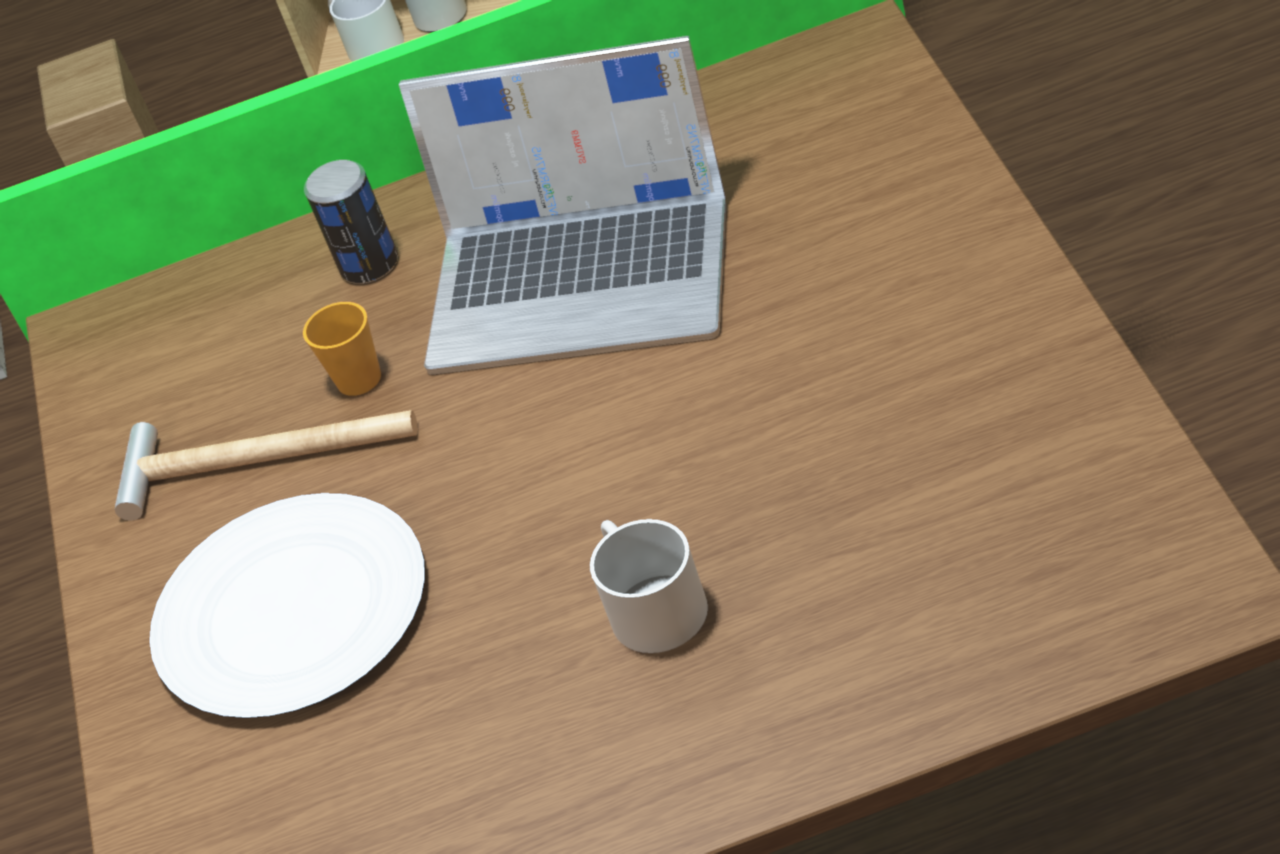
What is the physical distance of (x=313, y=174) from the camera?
95.92 inches

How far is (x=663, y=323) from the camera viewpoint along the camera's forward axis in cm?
231.6

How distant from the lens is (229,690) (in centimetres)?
211.2

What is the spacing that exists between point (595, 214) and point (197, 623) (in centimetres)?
60.9

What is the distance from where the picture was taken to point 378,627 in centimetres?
212.4

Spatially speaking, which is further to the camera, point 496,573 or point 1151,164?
point 1151,164

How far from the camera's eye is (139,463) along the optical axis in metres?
2.334

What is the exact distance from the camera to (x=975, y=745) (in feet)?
6.218

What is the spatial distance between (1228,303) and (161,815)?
1.946m

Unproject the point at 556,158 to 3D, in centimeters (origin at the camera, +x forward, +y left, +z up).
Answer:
(242.1, 8.6, 27.7)

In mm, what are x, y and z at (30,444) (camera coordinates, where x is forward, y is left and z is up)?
(3833, 994, -29)

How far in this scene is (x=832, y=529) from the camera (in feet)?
6.866

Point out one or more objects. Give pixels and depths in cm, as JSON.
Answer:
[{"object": "can", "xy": [351, 221], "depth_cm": 242.4}, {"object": "plate", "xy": [287, 605], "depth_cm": 217.9}]

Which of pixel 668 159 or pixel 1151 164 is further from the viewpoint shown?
pixel 1151 164

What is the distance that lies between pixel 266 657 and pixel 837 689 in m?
0.534

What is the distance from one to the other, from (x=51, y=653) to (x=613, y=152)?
150.3 cm

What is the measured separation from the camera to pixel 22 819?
3274 millimetres

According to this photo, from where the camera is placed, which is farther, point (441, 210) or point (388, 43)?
point (388, 43)
